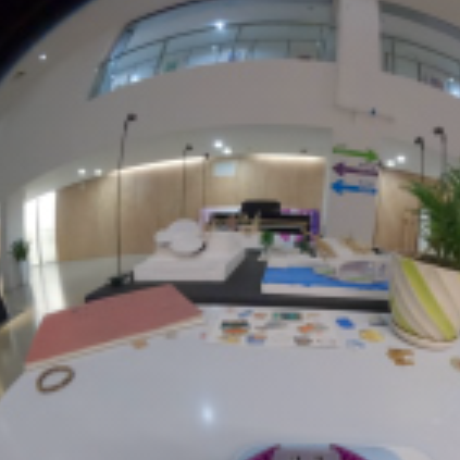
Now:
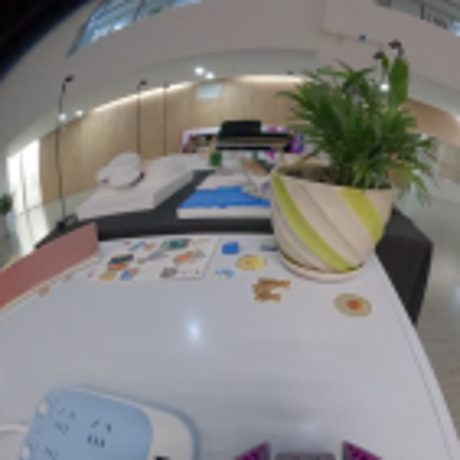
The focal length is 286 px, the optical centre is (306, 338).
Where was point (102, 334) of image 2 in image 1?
[266, 392]
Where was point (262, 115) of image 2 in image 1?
[279, 197]
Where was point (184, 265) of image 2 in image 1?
[313, 335]
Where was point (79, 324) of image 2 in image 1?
[225, 382]
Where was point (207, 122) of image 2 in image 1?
[223, 201]
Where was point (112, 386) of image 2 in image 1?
[313, 439]
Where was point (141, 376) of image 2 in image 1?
[341, 428]
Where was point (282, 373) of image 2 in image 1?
[451, 415]
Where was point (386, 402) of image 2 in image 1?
out of view
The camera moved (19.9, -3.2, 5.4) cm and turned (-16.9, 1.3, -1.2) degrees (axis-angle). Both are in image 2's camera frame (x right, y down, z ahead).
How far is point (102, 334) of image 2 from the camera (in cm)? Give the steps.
In image 1: (266, 392)
Lens distortion: too large to triangulate
Estimated depth: about 29.2 cm
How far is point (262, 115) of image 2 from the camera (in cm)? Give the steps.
In image 1: (279, 197)
Lens distortion: too large to triangulate
Estimated depth: about 396.6 cm
